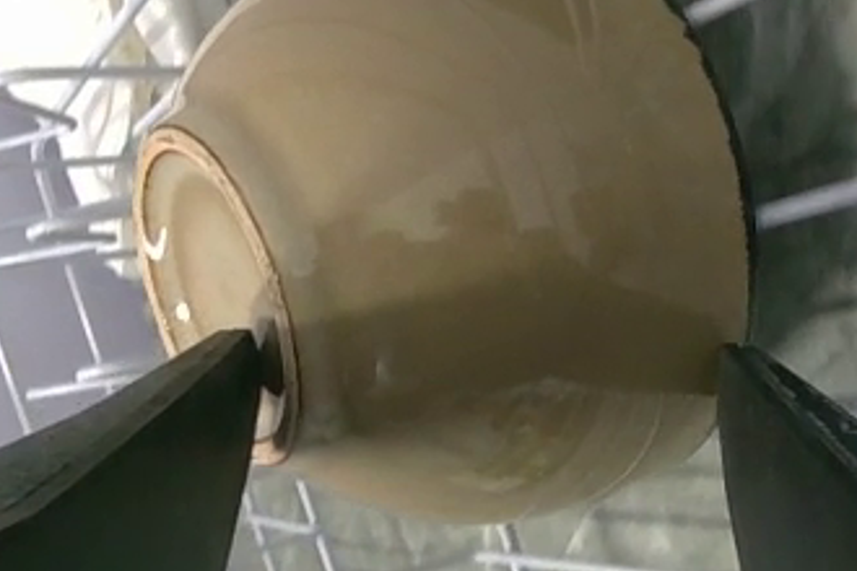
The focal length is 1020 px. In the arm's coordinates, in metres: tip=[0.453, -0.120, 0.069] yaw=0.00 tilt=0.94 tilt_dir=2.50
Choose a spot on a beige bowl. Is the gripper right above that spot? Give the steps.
Beige bowl: at (442, 151)
Where the gripper would land: (493, 345)
Offset right in the picture ≈ 0.002 m
Offset up in the picture ≈ 0.033 m
Picture right, in the arm's axes = (cos(yaw), sin(yaw)) = (cos(0.00), sin(0.00)) = (1.000, 0.000)
Picture up, in the arm's axes = (-sin(yaw), cos(yaw)) = (0.000, 1.000)
Move = offset right × picture right + offset up × picture up = 0.002 × (1.000, 0.000) + 0.033 × (0.000, 1.000) = (0.002, 0.033) m
Target = tip + move = (0.453, -0.120) + (0.002, 0.033) = (0.455, -0.087) m
Distance to move = √(0.002² + 0.033²) = 0.033 m
Lined up (within 0.02 m)? 0.033 ≥ 0.02, so no
